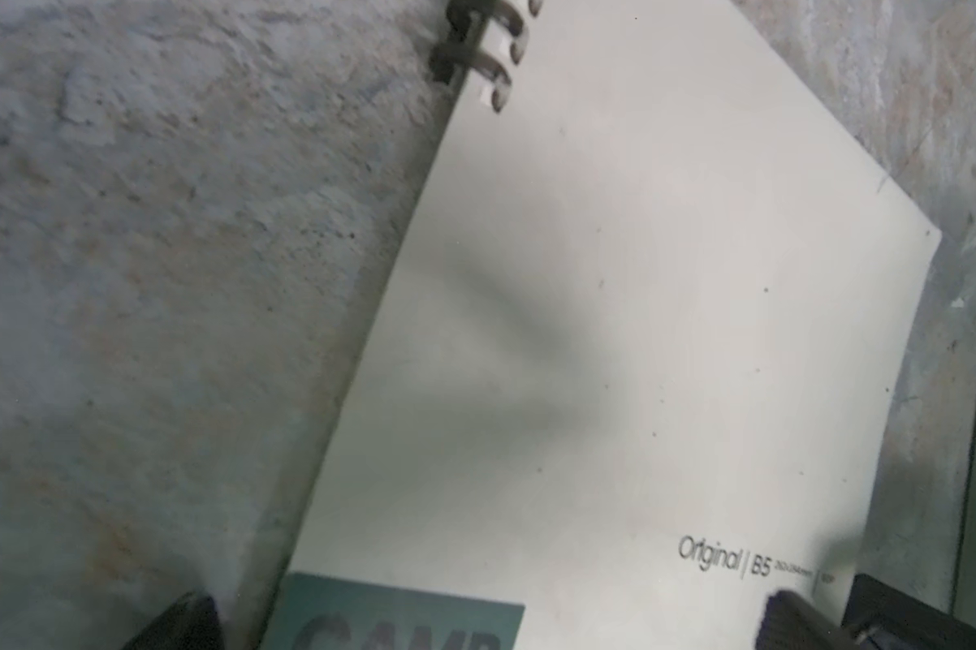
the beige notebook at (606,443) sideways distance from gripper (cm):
right: 3.0
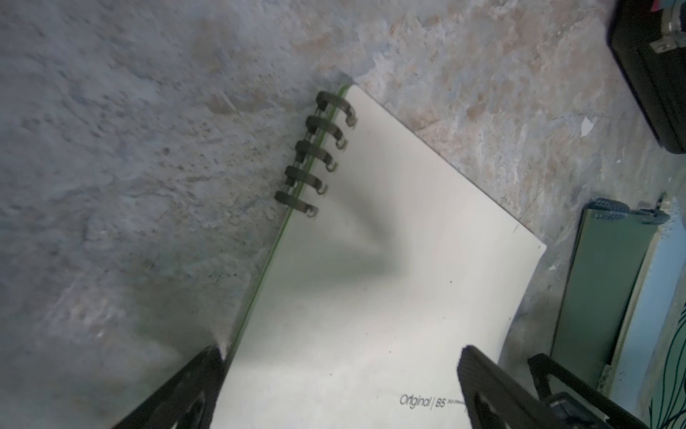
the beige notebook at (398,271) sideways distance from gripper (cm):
right: 3.3
